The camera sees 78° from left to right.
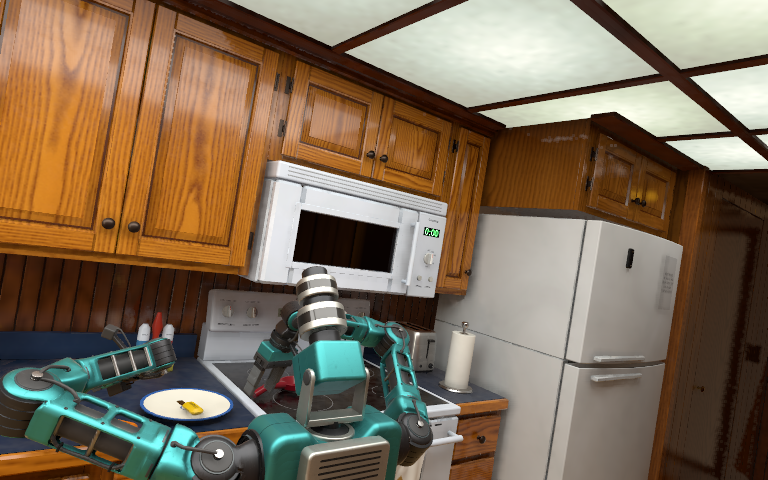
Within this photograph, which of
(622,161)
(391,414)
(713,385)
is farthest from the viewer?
(713,385)

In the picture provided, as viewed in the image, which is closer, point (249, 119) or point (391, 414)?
point (391, 414)

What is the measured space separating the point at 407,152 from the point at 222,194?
78.4 cm

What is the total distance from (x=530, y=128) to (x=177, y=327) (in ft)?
5.582

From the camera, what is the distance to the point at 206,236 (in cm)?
150.4

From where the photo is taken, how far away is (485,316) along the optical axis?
2183 millimetres

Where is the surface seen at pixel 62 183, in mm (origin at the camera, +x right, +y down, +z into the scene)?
(-850, -149, 1260)

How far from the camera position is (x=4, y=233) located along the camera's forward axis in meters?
1.196

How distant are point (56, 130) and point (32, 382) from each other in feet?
2.568

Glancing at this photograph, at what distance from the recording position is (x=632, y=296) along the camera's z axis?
76.86 inches

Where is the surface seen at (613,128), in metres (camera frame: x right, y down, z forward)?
(0.929, -0.451, 1.930)

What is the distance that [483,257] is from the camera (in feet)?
7.345

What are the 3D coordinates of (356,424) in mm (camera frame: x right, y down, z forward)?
(-56, 373, 965)

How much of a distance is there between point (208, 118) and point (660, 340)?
6.919 feet

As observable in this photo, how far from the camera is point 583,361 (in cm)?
181.3

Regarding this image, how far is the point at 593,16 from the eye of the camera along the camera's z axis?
1138 mm

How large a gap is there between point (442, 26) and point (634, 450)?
6.362ft

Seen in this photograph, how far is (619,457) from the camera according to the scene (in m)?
2.003

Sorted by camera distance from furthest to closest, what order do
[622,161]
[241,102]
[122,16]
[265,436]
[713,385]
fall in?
1. [713,385]
2. [622,161]
3. [241,102]
4. [122,16]
5. [265,436]

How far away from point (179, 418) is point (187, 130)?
0.822m

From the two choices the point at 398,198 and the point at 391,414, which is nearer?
the point at 391,414

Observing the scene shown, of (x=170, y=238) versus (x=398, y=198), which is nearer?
(x=170, y=238)

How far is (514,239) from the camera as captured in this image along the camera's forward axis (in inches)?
83.24
